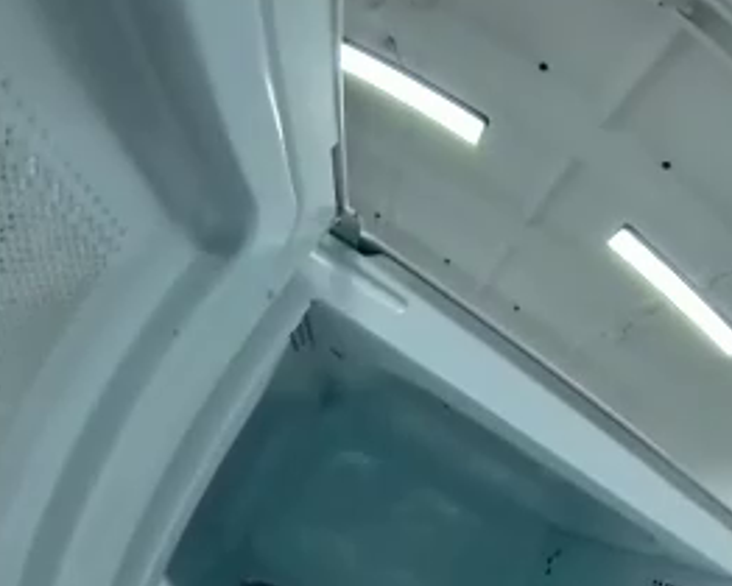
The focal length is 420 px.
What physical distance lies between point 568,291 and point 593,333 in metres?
0.607

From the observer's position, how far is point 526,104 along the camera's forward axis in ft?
10.273

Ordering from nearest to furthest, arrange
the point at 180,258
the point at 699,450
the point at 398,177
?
the point at 180,258, the point at 699,450, the point at 398,177

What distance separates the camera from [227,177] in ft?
0.359

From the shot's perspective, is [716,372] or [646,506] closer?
[646,506]

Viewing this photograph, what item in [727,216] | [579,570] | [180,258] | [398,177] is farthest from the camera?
[398,177]

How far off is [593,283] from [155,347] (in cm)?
439.6

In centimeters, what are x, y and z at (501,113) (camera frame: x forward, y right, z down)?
(335.8, 95.5, -146.9)

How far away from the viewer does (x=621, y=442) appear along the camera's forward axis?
16.2 cm

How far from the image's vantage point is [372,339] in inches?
6.97

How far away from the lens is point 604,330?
4260 millimetres

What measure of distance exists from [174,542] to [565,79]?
332.9 cm

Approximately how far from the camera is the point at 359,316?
177 mm

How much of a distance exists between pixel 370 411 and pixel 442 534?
0.477 feet

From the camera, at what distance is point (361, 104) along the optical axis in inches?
167.17

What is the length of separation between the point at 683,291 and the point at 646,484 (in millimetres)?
2686

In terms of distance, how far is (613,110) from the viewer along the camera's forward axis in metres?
2.601

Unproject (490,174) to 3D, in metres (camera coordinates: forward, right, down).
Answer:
(3.923, 1.055, -1.122)

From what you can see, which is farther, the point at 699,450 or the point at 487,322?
the point at 699,450

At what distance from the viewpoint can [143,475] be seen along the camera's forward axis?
0.130 meters

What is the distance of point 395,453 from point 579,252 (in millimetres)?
3938

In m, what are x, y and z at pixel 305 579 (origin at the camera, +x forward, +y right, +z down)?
(0.348, -0.075, 0.255)

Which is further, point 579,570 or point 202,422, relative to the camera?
point 579,570
